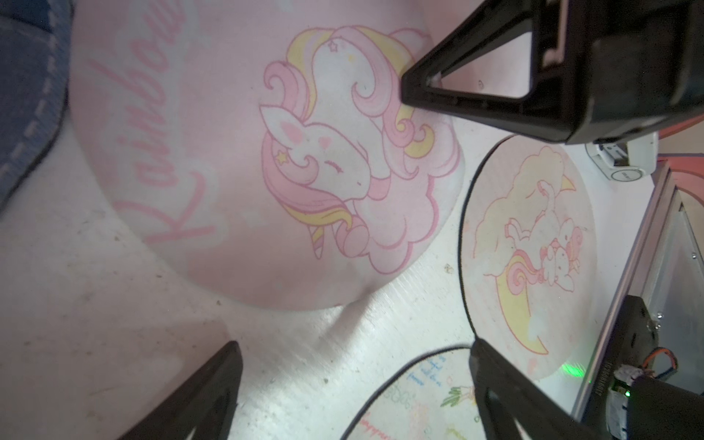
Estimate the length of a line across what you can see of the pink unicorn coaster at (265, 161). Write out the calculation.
Actual size ≈ 18.2 cm
Opposite edges: (86, 154), (461, 154)
Size in pixels = 461 - 86 = 375 px
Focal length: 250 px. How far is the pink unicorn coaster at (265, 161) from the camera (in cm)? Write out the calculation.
Depth = focal length * actual size / size in pixels = 250 * 18.2 / 375 = 12.1 cm
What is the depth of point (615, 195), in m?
0.261
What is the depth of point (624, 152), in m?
0.227
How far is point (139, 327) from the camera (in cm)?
8.9
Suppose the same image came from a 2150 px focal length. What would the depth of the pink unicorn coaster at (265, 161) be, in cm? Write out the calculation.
Depth = focal length * actual size / size in pixels = 2150 * 18.2 / 375 = 104.3 cm
